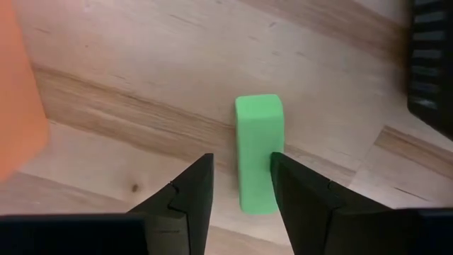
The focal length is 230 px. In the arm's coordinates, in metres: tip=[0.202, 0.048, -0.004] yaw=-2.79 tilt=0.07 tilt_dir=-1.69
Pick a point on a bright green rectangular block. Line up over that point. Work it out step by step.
Bright green rectangular block: pixel (257, 153)
Spot straight below the gripper: (247, 165)
Gap right in the image: about 0.004 m
Gap up in the image: about 0.006 m
Image right, in the arm's axes = (cos(yaw), sin(yaw)) = (cos(-2.79), sin(-2.79)) = (-0.939, -0.344)
Image up, in the arm's axes = (-sin(yaw), cos(yaw)) = (0.344, -0.939)
Move = gap right * image right + gap up * image up = 0.004 * (-0.939, -0.344) + 0.006 * (0.344, -0.939) = (-0.002, -0.007) m
Goal = tip + move = (0.202, 0.048) + (-0.002, -0.007) = (0.200, 0.041) m
Length of the move = sqrt((-0.002)^2 + (-0.007)^2) = 0.007 m
Lined up to begin with (within 0.02 m)? 0.007 < 0.02, so yes
